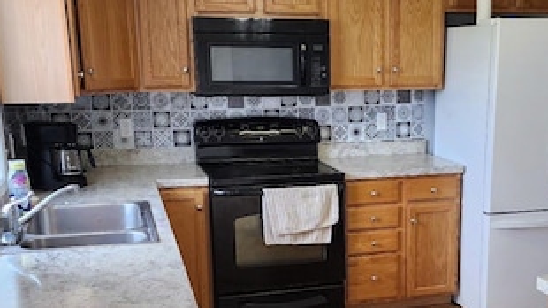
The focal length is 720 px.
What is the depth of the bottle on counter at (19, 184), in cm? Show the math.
Edge pixels: (12, 159), (24, 210)
Physical size: about 20.1 cm
Size in the image = sqrt((24 - 12)^2 + (210 - 159)^2) = 52 px
Distance = focal length * physical size / size in the image = 720 * 20.1 / 52 = 278.3 cm
